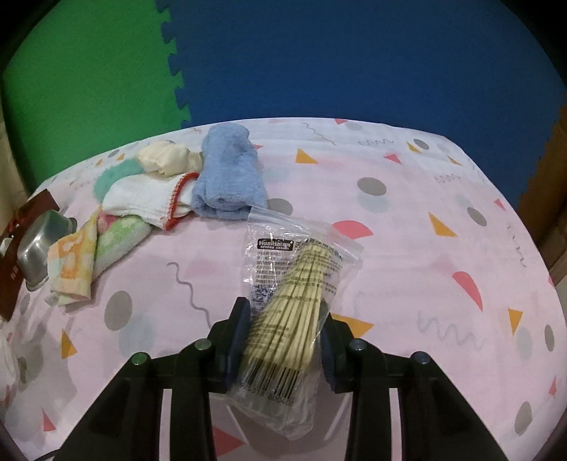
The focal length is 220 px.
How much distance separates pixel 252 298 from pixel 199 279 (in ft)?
0.15

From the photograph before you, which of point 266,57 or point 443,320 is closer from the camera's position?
point 443,320

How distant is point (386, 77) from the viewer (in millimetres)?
264

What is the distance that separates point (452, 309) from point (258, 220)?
0.15 metres

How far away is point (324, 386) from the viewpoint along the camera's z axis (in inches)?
3.79

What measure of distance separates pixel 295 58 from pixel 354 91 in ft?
0.38

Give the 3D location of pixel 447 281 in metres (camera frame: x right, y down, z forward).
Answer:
(0.127, 0.028, 0.127)

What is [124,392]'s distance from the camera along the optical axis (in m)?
0.05

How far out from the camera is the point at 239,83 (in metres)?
0.30

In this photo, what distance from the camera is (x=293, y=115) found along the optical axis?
13.42 inches

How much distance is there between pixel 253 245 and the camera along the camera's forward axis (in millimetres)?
134

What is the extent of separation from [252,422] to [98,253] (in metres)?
0.17

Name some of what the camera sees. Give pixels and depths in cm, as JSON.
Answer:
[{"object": "pink patterned tablecloth", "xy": [408, 248], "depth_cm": 15.0}]

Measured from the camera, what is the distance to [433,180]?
217mm

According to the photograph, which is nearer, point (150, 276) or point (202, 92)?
point (150, 276)

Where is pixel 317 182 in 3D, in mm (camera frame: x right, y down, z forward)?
(38, -62, 209)

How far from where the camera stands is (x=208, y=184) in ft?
0.50

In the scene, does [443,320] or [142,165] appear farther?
[142,165]
